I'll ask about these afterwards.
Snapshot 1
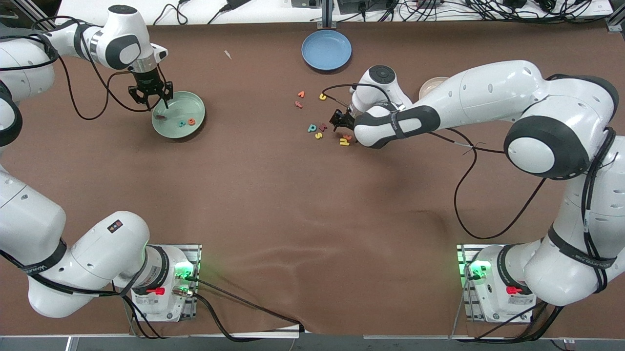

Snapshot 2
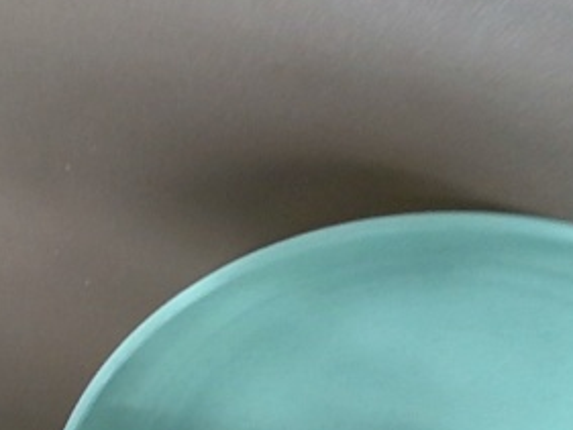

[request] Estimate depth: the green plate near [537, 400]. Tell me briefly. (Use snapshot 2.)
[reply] Roughly 0.18 metres from the viewpoint.
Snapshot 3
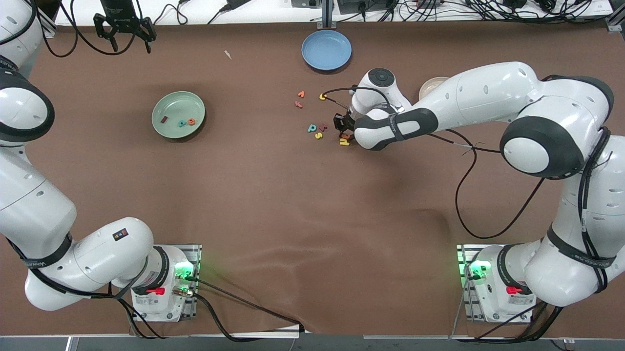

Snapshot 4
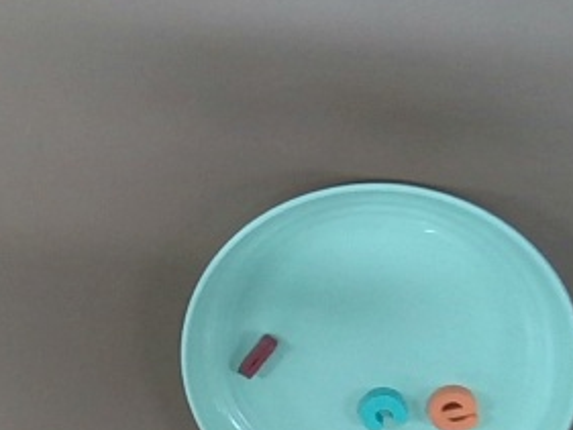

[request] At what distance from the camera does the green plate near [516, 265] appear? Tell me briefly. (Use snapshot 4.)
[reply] Estimated at 0.38 metres.
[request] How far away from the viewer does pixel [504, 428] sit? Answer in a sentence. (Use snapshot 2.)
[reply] I'd say 0.18 metres.
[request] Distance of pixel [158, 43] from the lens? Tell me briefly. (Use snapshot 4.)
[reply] 0.38 metres, roughly.
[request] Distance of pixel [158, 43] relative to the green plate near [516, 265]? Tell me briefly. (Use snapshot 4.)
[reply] Just about 0.20 metres.
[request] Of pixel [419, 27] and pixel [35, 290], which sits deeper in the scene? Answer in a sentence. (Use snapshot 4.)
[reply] I think pixel [35, 290].
